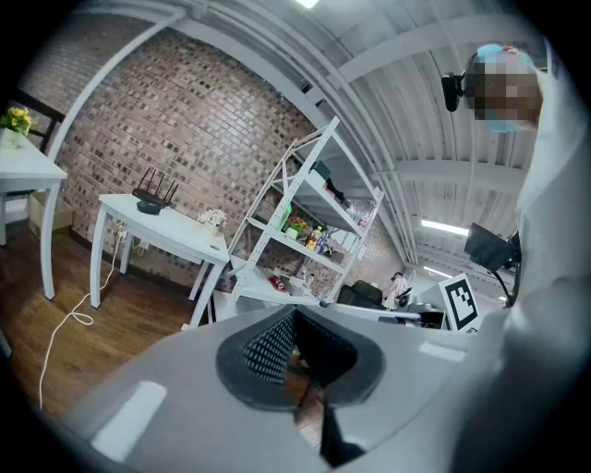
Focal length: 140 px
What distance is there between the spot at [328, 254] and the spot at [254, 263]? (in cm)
73 cm
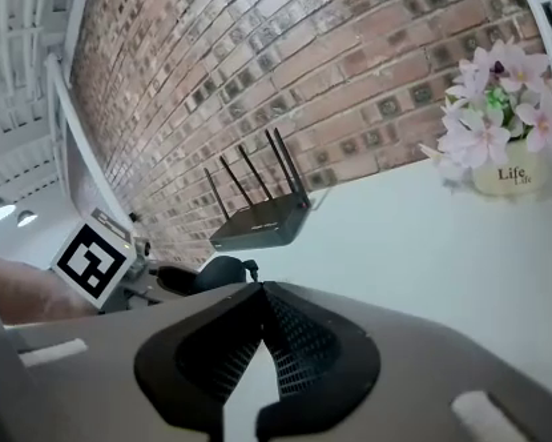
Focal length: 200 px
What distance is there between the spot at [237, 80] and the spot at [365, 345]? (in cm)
64 cm
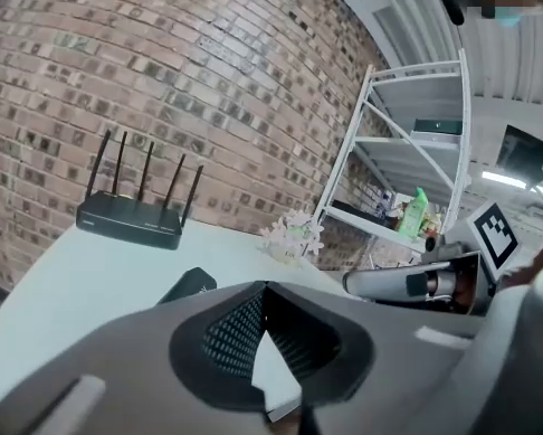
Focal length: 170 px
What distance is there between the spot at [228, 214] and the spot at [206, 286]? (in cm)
46 cm
